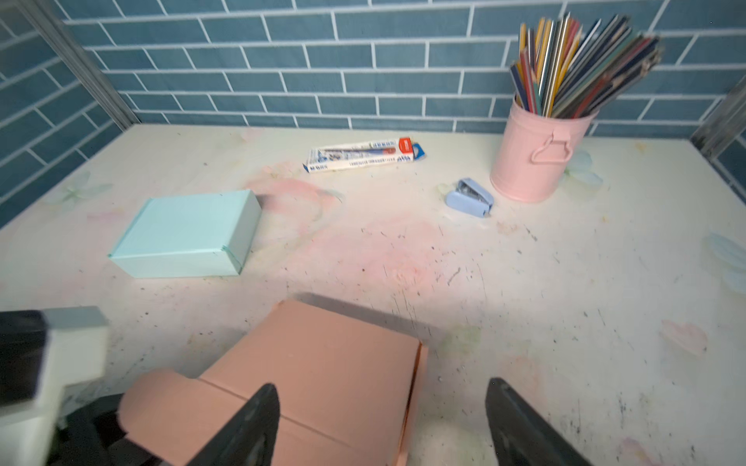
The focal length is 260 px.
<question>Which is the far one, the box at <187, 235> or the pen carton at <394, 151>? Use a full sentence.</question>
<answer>As for the box at <187, 235> and the pen carton at <394, 151>, the farther away is the pen carton.</answer>
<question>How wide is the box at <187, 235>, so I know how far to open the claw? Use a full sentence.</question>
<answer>A grasp on the box at <187, 235> requires a jaw opening of about 11.2 cm.</answer>
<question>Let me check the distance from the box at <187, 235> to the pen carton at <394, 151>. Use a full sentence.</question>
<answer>The segment joining the box at <187, 235> and the pen carton at <394, 151> has a length of 32.8 cm.</answer>
